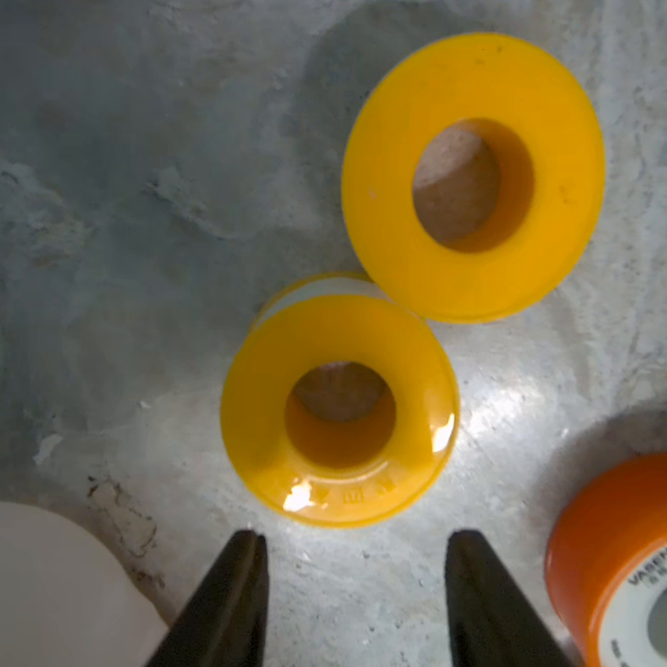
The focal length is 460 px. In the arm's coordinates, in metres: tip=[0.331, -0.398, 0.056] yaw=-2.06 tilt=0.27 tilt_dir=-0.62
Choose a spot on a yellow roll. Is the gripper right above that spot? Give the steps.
Yellow roll: pixel (340, 475)
Spot straight below the gripper: (355, 475)
Offset right in the image: about -0.003 m
Offset up in the image: about -0.001 m
Image right, in the arm's axes = (cos(yaw), sin(yaw)) = (cos(-2.06), sin(-2.06)) = (-0.470, -0.883)
Image up, in the arm's axes = (-sin(yaw), cos(yaw)) = (0.883, -0.470)
Move = offset right * image right + offset up * image up = -0.003 * (-0.470, -0.883) + (-0.001) * (0.883, -0.470) = (0.001, 0.003) m
Target = tip + move = (0.331, -0.398) + (0.001, 0.003) = (0.332, -0.395) m
Distance to move = sqrt(0.001^2 + 0.003^2) = 0.003 m
Lined up (within 0.02 m)? 0.003 < 0.02, so yes
